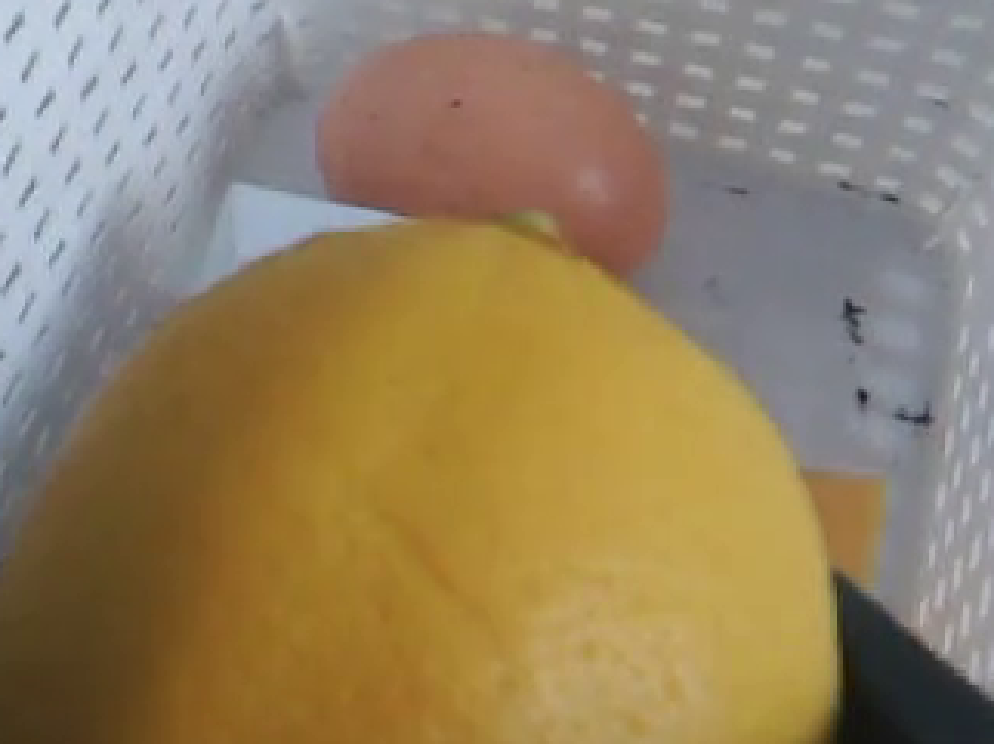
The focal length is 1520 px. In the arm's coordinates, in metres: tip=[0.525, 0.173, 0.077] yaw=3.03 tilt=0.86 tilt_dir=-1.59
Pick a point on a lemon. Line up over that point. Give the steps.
Lemon: pixel (402, 646)
Spot straight below the gripper: (400, 673)
Offset right in the picture ≈ 0.003 m
Offset up in the picture ≈ -0.009 m
Picture right, in the arm's axes = (cos(yaw), sin(yaw)) = (cos(3.03), sin(3.03)) = (-0.994, 0.111)
Picture up, in the arm's axes = (-sin(yaw), cos(yaw)) = (-0.111, -0.994)
Move = offset right × picture right + offset up × picture up = 0.003 × (-0.994, 0.111) + (-0.009) × (-0.111, -0.994) = (-0.002, 0.009) m
New position = tip + move = (0.525, 0.173) + (-0.002, 0.009) = (0.523, 0.182) m
Distance to move = √((-0.002)² + 0.009²) = 0.009 m
Lined up before the move (within 0.02 m)? 0.009 < 0.02, so yes
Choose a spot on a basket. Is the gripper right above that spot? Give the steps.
Basket: pixel (20, 183)
Spot straight below the gripper: (400, 673)
Offset right in the picture ≈ -0.056 m
Offset up in the picture ≈ 0.077 m
Picture right, in the arm's axes = (cos(yaw), sin(yaw)) = (cos(3.03), sin(3.03)) = (-0.994, 0.111)
Picture up, in the arm's axes = (-sin(yaw), cos(yaw)) = (-0.111, -0.994)
Move = offset right × picture right + offset up × picture up = -0.056 × (-0.994, 0.111) + 0.077 × (-0.111, -0.994) = (0.047, -0.083) m
New position = tip + move = (0.525, 0.173) + (0.047, -0.083) = (0.572, 0.090) m
Distance to move = √(0.047² + (-0.083)²) = 0.095 m
Lined up (within 0.02 m)? 0.095 ≥ 0.02, so no
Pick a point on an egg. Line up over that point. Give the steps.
Egg: pixel (486, 140)
Spot straight below the gripper: (400, 673)
Offset right in the picture ≈ 0.007 m
Offset up in the picture ≈ 0.096 m
Picture right, in the arm's axes = (cos(yaw), sin(yaw)) = (cos(3.03), sin(3.03)) = (-0.994, 0.111)
Picture up, in the arm's axes = (-sin(yaw), cos(yaw)) = (-0.111, -0.994)
Move = offset right × picture right + offset up × picture up = 0.007 × (-0.994, 0.111) + 0.096 × (-0.111, -0.994) = (-0.018, -0.095) m
New position = tip + move = (0.525, 0.173) + (-0.018, -0.095) = (0.507, 0.078) m
Distance to move = √((-0.018)² + (-0.095)²) = 0.097 m
Lined up before the move (within 0.02 m)? 0.097 ≥ 0.02, so no
